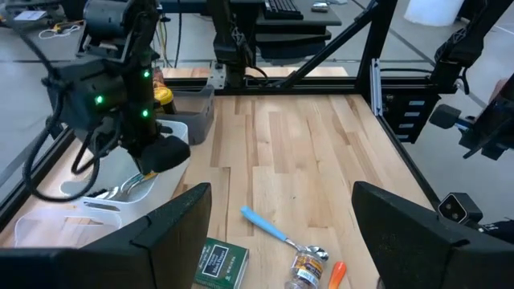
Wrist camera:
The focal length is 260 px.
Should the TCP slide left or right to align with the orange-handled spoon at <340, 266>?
right
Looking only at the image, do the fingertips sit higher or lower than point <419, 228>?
higher
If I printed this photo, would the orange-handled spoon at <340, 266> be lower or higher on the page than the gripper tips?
lower
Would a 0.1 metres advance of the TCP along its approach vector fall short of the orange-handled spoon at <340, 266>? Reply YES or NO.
YES
